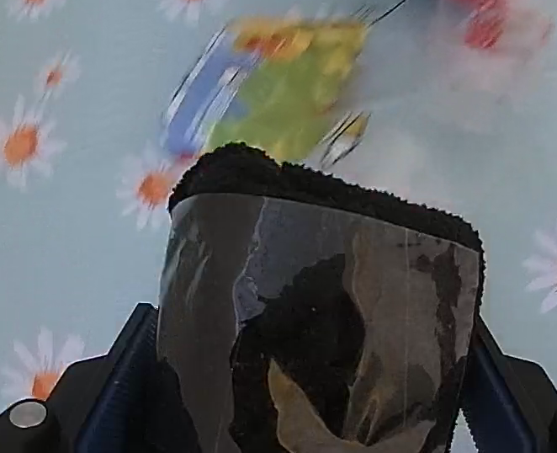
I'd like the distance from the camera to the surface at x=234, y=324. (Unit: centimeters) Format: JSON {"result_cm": 8.5}
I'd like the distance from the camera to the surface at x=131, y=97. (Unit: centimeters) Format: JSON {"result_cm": 31.1}
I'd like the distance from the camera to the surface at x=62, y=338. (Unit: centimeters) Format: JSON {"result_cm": 27.2}
